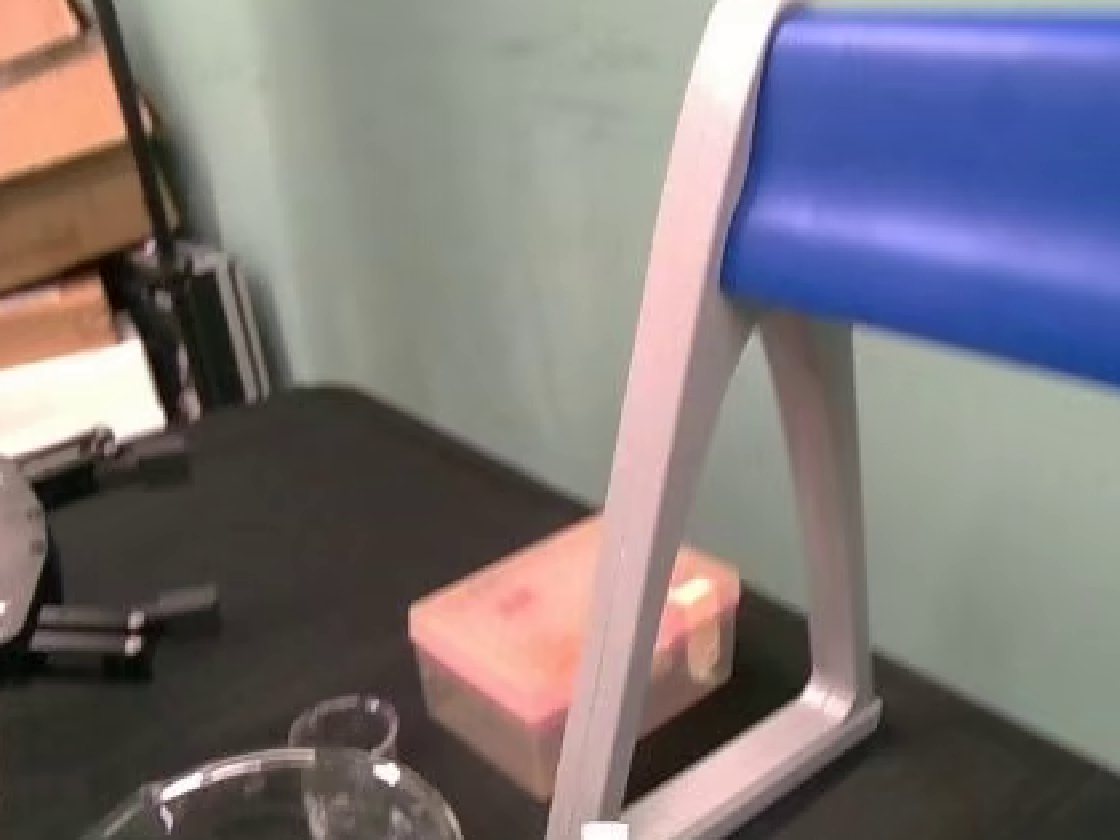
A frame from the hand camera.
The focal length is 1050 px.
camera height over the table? 29.2 cm
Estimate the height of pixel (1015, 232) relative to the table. 23.0 cm
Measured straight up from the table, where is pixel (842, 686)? 2.4 cm
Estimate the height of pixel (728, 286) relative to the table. 20.7 cm
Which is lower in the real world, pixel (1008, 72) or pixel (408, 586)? pixel (408, 586)
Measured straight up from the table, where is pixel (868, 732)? 0.0 cm
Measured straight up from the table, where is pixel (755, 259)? 21.5 cm
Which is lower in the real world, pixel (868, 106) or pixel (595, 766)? pixel (595, 766)
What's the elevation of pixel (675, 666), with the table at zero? 2.9 cm
